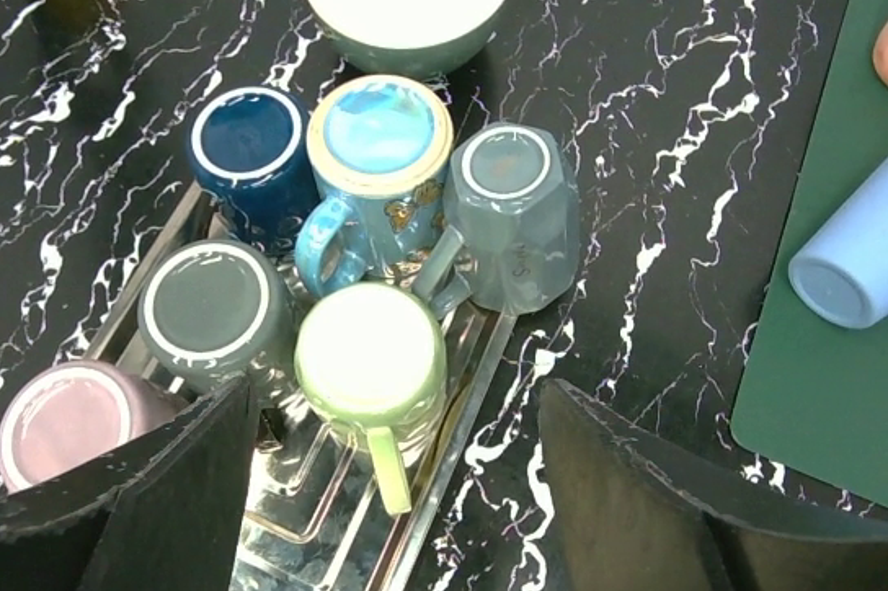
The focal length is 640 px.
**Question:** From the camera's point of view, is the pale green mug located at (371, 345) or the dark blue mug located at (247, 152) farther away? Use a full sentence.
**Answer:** From the camera's viewpoint, the farther of the dark blue mug located at (247, 152) and the pale green mug located at (371, 345) is the dark blue mug.

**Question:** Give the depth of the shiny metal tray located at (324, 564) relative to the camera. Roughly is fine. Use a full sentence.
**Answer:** Relative to the camera, the shiny metal tray located at (324, 564) sits at a depth of 386 mm.

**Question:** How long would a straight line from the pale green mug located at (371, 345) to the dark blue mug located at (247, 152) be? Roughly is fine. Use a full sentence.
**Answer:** As the crow flies, the pale green mug located at (371, 345) to the dark blue mug located at (247, 152) is 151 mm.

